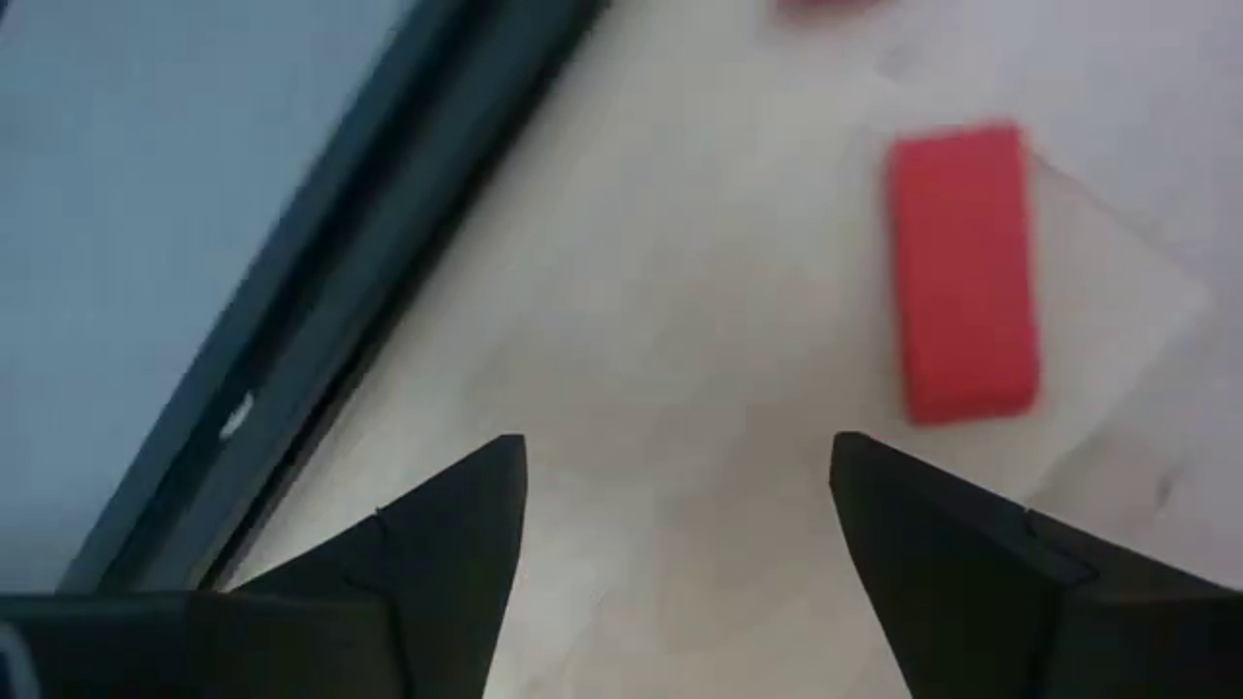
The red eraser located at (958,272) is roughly 2.1 cm across.
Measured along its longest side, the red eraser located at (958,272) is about 4.6 cm.
